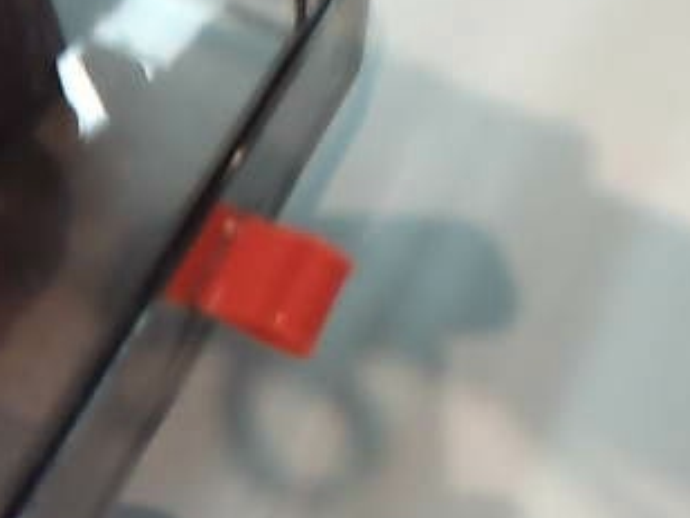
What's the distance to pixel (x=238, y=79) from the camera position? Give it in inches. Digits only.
9.9
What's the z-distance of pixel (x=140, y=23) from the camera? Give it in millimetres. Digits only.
257
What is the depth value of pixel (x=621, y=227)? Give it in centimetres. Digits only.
23.8
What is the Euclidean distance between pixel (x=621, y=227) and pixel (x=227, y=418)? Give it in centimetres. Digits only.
10.1
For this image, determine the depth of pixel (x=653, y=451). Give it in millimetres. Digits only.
215
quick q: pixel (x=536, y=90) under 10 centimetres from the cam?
Nope.
